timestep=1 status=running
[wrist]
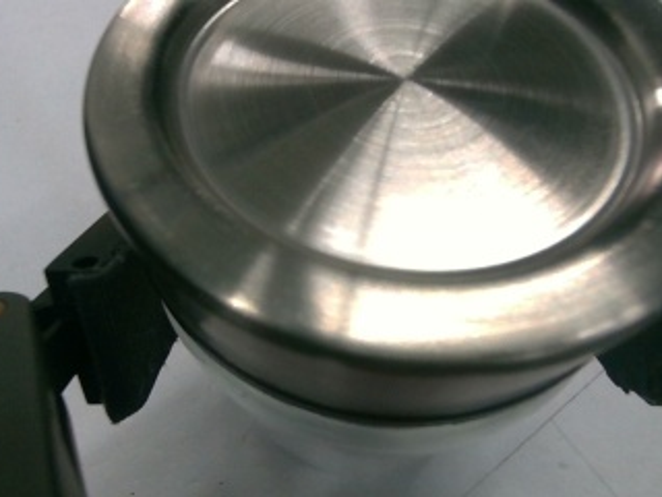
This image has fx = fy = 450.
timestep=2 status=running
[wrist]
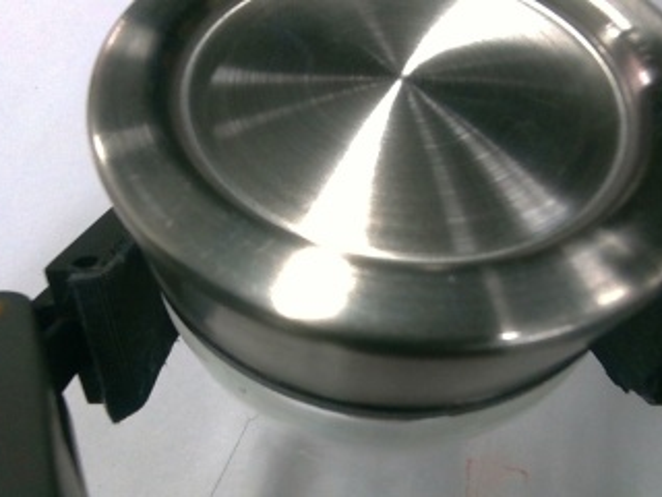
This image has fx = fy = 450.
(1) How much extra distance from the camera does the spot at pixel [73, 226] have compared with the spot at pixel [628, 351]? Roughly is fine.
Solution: 141 mm
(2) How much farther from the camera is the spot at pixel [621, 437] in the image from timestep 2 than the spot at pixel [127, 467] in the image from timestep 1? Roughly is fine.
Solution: 55 mm
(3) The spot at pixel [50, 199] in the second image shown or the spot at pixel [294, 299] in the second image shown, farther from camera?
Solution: The spot at pixel [50, 199] in the second image shown
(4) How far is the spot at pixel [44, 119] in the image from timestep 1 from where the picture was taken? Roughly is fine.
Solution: 184 mm
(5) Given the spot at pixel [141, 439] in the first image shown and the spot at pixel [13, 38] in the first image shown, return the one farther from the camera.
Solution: The spot at pixel [13, 38] in the first image shown
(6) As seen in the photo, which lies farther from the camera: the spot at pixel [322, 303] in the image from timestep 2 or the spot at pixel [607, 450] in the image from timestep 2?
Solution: The spot at pixel [607, 450] in the image from timestep 2
